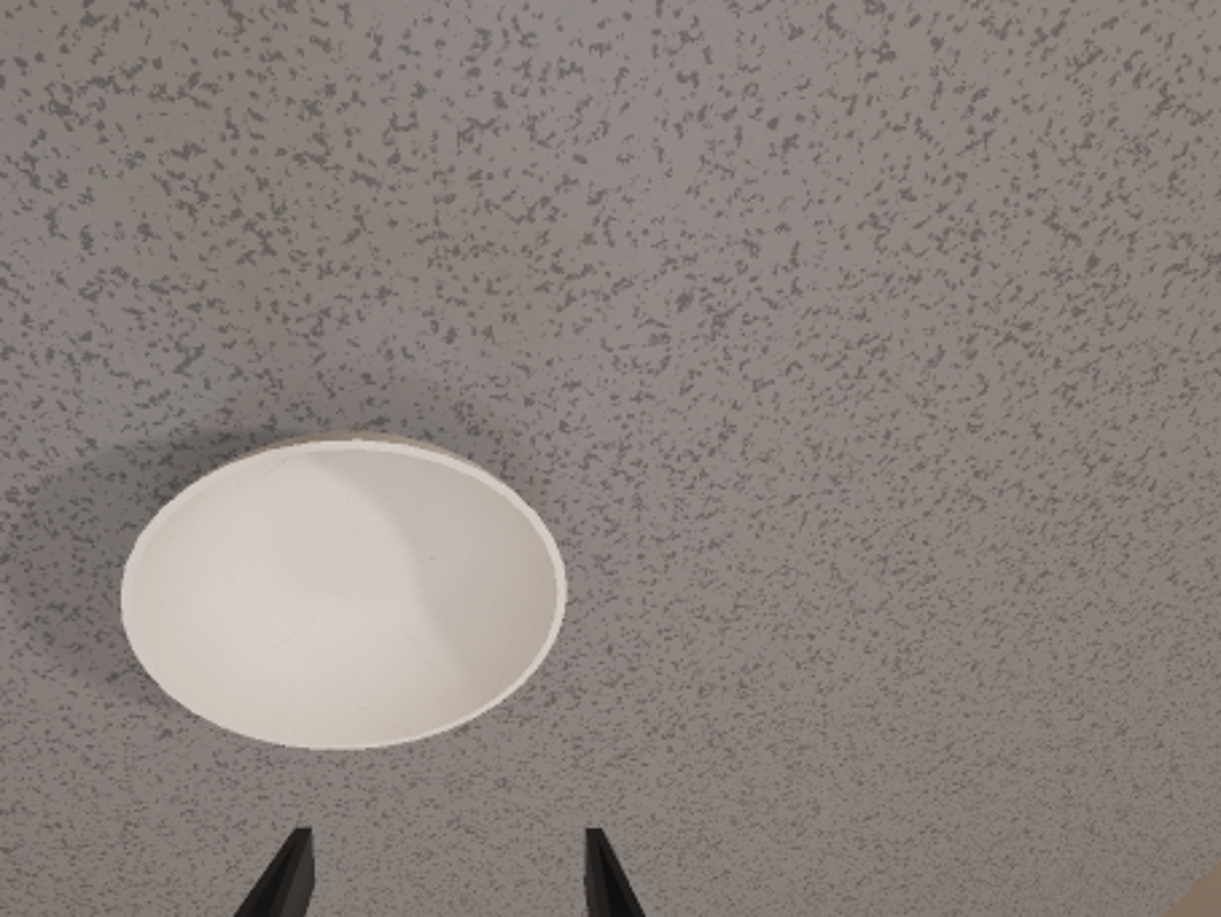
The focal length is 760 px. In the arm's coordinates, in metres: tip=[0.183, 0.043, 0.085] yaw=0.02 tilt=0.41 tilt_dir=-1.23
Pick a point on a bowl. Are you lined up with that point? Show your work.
Bowl: at (342, 592)
Where the gripper would land: (417, 451)
Offset right in the image: about -0.032 m
Offset up in the image: about -0.072 m
Image right, in the arm's axes = (cos(yaw), sin(yaw)) = (cos(0.02), sin(0.02)) = (1.000, 0.020)
Image up, in the arm's axes = (-sin(yaw), cos(yaw)) = (-0.020, 1.000)
Move = offset right * image right + offset up * image up = -0.032 * (1.000, 0.020) + (-0.072) * (-0.020, 1.000) = (-0.031, -0.073) m
Target = tip + move = (0.183, 0.043) + (-0.031, -0.073) = (0.152, -0.030) m
Length of the move = sqrt((-0.031)^2 + (-0.073)^2) = 0.079 m
Lined up (within 0.02 m)? 0.079 >= 0.02, so no
